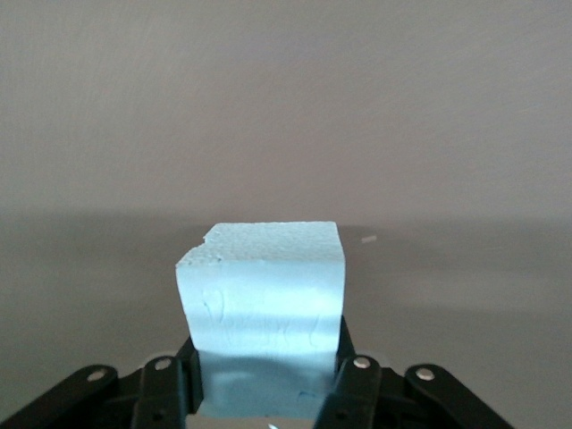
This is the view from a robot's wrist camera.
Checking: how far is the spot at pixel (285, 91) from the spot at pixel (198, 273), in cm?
About 12.2 centimeters.
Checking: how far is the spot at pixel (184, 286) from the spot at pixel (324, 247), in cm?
About 5.4 centimeters.
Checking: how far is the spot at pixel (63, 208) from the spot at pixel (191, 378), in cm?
About 15.2 centimeters.
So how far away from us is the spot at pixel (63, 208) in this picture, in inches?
About 8.5 inches.
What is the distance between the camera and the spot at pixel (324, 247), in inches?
About 5.3 inches.
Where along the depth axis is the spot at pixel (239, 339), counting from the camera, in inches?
About 4.8 inches.
